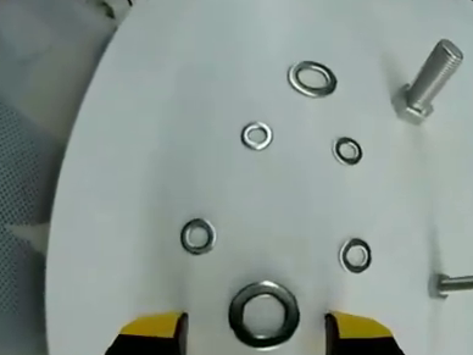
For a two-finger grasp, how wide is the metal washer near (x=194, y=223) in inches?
0.7 inches
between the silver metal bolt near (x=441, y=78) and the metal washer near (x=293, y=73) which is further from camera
the metal washer
